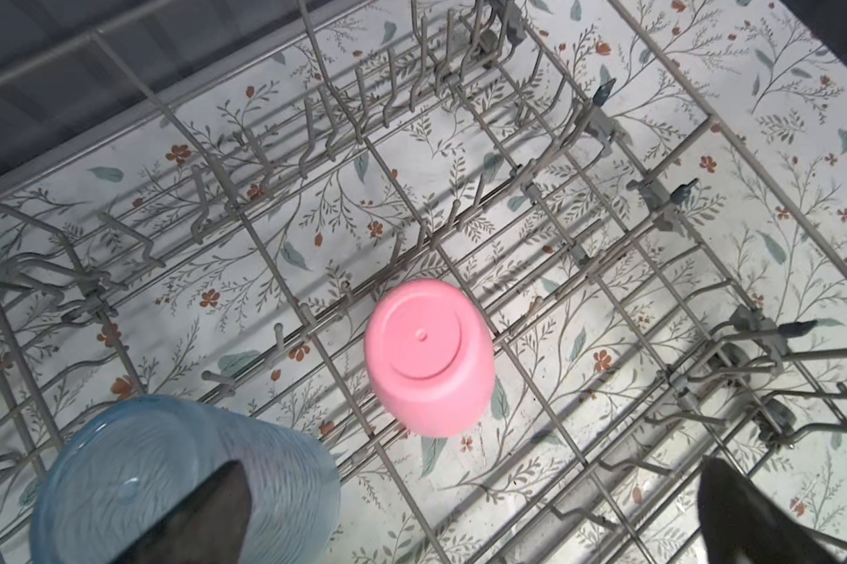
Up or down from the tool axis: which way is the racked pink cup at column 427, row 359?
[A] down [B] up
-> A
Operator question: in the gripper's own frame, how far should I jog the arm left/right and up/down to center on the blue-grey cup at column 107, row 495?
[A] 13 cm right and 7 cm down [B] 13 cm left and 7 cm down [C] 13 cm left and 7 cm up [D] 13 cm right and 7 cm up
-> B
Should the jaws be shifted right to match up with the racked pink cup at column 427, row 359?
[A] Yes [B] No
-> B
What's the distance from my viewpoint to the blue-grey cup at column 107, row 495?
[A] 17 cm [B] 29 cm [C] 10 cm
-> A
